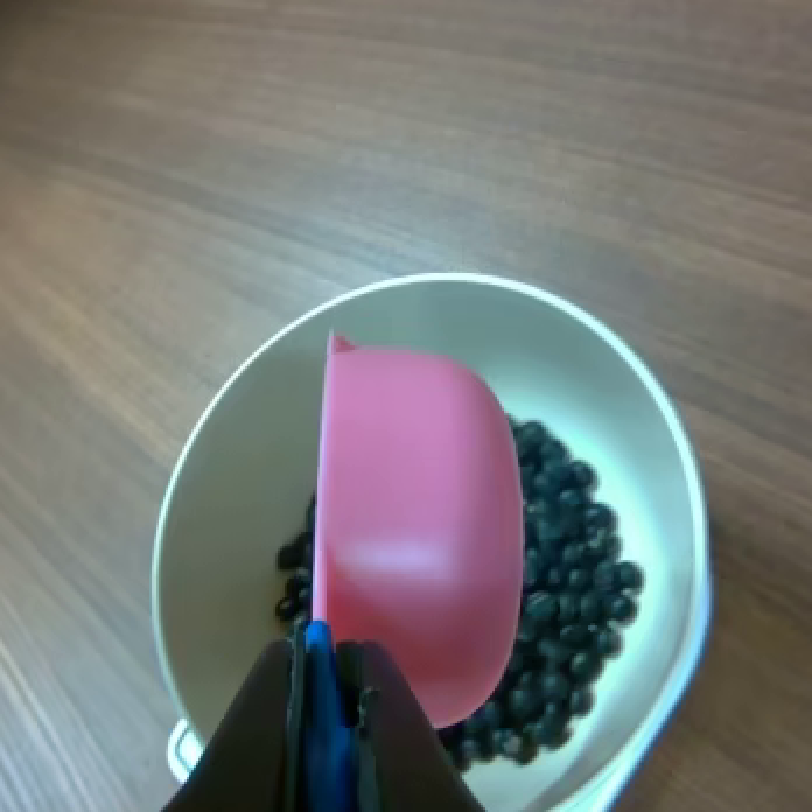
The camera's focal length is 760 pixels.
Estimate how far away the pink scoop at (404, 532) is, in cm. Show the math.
Actual size ≈ 3.5 cm
Edges: (315, 528), (521, 538)
Apparent size = √((521 - 315)² + (538 - 528)²) = 206 px
Distance = focal length · actual size / apparent size = 760 · 3.5 / 206 = 12.9 cm
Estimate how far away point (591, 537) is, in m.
0.245
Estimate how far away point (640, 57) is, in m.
0.364
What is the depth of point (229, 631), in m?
0.265
